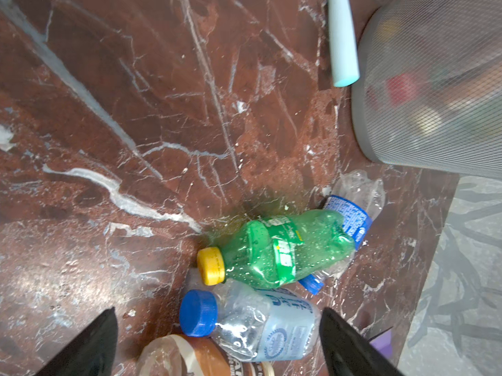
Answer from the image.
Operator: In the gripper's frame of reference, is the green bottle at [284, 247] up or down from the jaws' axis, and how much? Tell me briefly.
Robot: Move the gripper 4.4 centimeters down.
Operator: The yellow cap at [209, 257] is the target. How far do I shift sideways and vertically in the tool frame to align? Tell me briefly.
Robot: It's 0.6 centimeters left and 4.8 centimeters down.
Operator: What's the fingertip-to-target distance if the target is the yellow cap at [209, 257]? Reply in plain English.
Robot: Straight-line range from the fingertips to the yellow cap at [209, 257]: 10.3 centimeters.
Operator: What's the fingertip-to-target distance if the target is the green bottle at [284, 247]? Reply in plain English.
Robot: Straight-line range from the fingertips to the green bottle at [284, 247]: 12.4 centimeters.
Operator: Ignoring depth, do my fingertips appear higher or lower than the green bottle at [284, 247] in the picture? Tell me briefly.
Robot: The fingertips are lower in the picture.
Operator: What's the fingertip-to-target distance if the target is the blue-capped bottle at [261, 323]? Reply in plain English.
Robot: Straight-line range from the fingertips to the blue-capped bottle at [261, 323]: 12.5 centimeters.
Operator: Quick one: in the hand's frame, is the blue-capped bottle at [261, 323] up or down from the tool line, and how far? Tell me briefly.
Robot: Shift 9.7 centimeters down.
